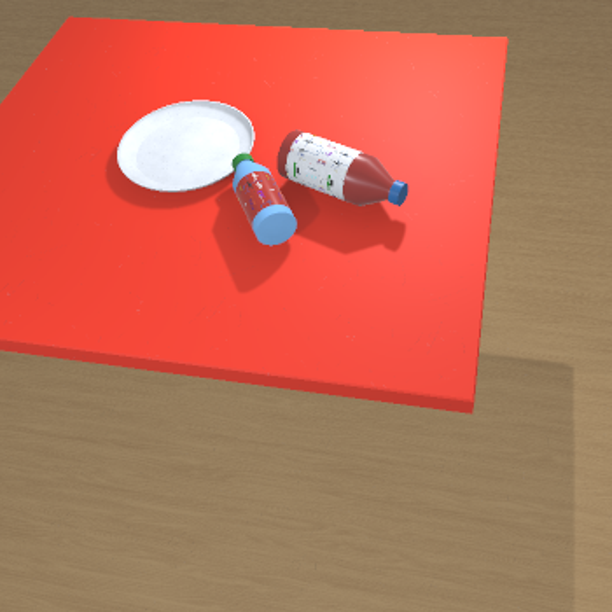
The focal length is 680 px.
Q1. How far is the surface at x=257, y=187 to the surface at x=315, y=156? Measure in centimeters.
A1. 9 cm

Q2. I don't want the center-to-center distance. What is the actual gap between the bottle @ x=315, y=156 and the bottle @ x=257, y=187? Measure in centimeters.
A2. 1 cm

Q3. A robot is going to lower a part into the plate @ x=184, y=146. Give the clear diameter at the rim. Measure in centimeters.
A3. 19 cm

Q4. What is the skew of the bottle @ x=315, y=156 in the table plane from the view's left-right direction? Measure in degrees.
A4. 33 degrees

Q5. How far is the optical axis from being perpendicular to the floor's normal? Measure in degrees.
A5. 52 degrees

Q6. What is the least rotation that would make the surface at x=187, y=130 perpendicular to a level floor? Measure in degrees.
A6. 90 degrees

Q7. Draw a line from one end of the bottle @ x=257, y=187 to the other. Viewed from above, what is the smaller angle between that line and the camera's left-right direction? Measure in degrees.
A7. 69 degrees

